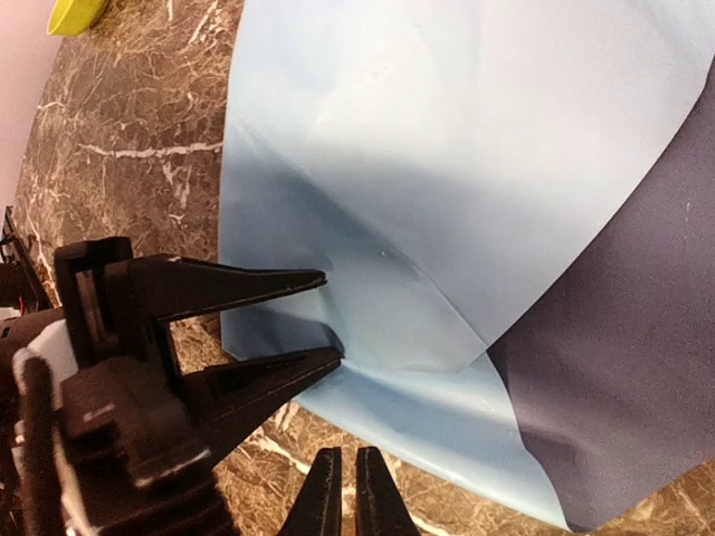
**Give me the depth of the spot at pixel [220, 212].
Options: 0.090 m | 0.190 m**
0.190 m

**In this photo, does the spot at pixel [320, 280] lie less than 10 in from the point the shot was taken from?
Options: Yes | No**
Yes

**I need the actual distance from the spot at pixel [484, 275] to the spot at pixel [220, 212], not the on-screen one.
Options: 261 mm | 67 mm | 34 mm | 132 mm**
132 mm

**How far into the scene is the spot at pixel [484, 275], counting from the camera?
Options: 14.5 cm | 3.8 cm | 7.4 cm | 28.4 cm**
14.5 cm

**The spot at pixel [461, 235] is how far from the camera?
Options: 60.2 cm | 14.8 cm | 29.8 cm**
14.8 cm

